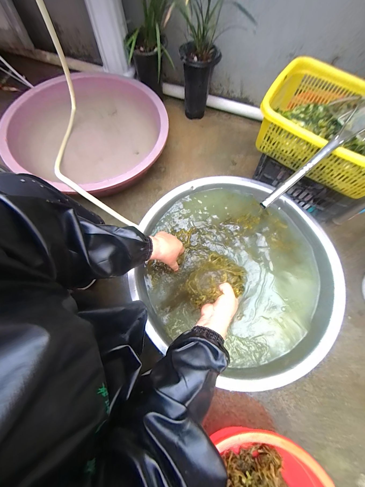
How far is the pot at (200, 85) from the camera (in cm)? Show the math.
Endpoints: (191, 41), (199, 119)
True span ~ 38.3 cm
Span in the image = sqrt((199 - 191)**2 + (119 - 41)**2) = 78 px
Focal length ~ 190 px
Distance from the camera = focal length * true span / span in the image = 190 * 38.3 / 78 = 93.3 cm
